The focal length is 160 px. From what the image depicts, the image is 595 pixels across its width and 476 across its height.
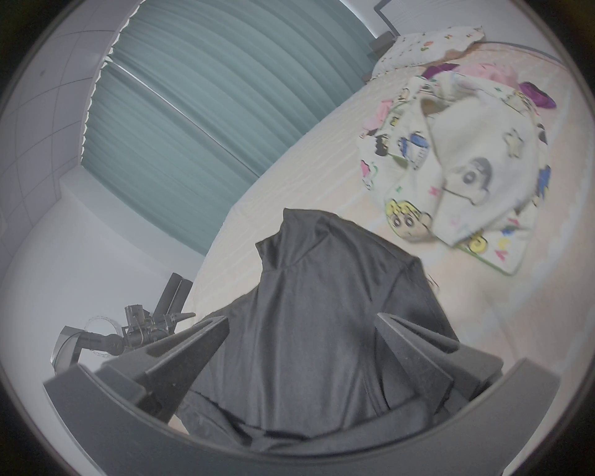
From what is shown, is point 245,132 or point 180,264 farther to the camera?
point 180,264

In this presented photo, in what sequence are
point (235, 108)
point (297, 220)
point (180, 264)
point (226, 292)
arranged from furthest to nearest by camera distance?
point (180, 264), point (235, 108), point (226, 292), point (297, 220)

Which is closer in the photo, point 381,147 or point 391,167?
point 391,167

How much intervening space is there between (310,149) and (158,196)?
2086mm

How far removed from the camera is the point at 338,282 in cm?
18.5

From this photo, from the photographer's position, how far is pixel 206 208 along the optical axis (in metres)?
1.799

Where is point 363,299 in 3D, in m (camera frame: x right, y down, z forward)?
(0.068, 0.062, 0.150)

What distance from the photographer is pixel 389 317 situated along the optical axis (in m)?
0.079

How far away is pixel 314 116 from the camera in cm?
116.7

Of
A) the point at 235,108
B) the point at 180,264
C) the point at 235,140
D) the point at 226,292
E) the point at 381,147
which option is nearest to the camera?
the point at 381,147

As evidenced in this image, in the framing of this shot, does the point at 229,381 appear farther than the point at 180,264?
No

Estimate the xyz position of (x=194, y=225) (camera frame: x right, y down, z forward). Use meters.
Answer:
(-1.417, -0.175, 1.979)

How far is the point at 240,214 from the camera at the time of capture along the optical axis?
89.0cm

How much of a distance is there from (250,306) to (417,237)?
0.276 meters

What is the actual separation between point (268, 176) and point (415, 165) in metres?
0.938

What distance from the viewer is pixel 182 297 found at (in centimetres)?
176.2

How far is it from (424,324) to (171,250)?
275.6 cm

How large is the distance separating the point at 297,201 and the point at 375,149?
241 mm

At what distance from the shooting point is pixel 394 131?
0.447 feet

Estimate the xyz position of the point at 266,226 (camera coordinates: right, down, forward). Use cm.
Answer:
(-8.7, -3.4, 45.4)

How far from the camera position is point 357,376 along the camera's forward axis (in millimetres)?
107

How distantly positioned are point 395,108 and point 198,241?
259.9 centimetres

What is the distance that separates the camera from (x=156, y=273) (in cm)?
175.9
